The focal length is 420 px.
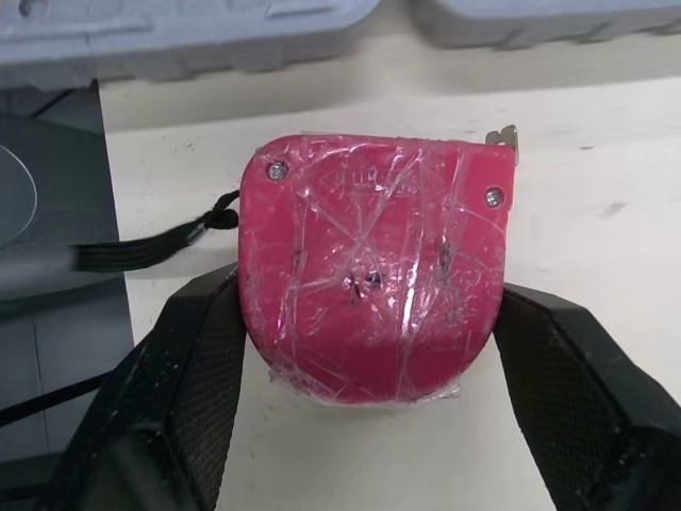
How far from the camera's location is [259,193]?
8.5 centimetres

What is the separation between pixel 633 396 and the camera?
60 mm

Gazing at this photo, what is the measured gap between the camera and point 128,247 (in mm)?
112

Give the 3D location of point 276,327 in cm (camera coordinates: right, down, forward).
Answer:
(-1.3, 1.4, 8.4)

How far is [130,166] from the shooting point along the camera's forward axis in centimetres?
11.3

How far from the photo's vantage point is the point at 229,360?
0.082 meters

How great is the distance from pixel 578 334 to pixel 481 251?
25 millimetres

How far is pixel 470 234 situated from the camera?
0.284ft

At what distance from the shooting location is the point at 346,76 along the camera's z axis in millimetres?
117

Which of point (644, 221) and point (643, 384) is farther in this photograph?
point (644, 221)

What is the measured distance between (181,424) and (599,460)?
0.062 metres

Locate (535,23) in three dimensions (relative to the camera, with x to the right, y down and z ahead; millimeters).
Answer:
(51, -61, 107)

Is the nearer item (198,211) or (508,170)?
(508,170)

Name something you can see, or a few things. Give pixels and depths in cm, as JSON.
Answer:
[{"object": "tape measure", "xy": [372, 265], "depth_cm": 8.5}]

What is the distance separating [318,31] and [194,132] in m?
0.044

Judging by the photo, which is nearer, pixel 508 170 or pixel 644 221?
pixel 508 170

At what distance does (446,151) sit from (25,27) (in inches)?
3.82

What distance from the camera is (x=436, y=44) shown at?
116 mm
